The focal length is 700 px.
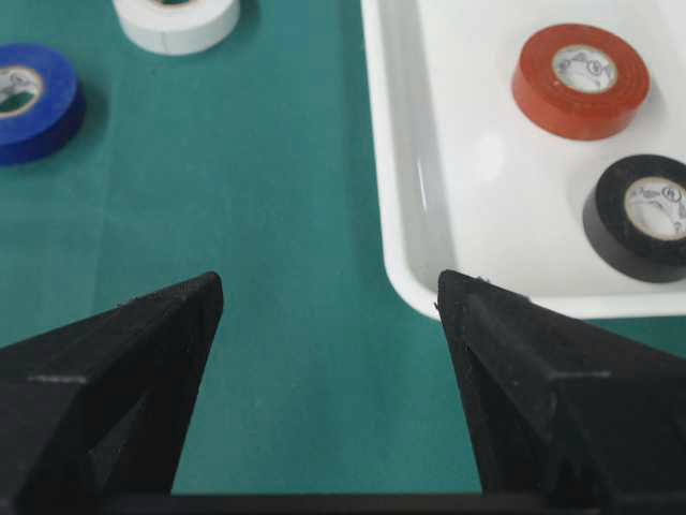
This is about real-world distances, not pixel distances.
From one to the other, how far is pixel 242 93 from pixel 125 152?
0.245 ft

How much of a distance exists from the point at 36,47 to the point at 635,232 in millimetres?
339

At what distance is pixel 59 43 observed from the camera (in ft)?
1.375

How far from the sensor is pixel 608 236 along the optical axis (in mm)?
341

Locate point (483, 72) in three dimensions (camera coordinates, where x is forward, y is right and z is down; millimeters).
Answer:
(413, 85, -117)

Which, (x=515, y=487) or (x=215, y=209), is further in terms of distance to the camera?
(x=215, y=209)

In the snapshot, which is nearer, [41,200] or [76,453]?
[76,453]

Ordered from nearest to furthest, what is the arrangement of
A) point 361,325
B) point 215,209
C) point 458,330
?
1. point 458,330
2. point 361,325
3. point 215,209

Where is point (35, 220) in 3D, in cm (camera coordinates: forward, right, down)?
(35.8, -15.7, -2.5)

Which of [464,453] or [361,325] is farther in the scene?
[361,325]

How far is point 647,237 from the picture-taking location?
0.337 meters

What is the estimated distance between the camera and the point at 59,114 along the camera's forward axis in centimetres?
37.0

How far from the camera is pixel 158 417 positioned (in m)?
0.126

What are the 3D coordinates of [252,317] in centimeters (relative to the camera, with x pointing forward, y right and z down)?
(33.4, -4.2, 2.3)

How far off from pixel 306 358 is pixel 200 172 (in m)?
0.122

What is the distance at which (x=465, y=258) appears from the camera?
1.156 feet

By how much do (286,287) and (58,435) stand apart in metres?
0.256

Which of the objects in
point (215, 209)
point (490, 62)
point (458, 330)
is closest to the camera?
point (458, 330)

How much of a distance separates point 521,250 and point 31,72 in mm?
283

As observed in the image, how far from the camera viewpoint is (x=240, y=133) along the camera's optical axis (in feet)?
1.271

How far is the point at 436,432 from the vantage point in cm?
30.7

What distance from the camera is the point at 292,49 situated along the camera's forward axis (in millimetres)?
419

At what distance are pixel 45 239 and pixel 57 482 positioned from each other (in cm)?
29.1
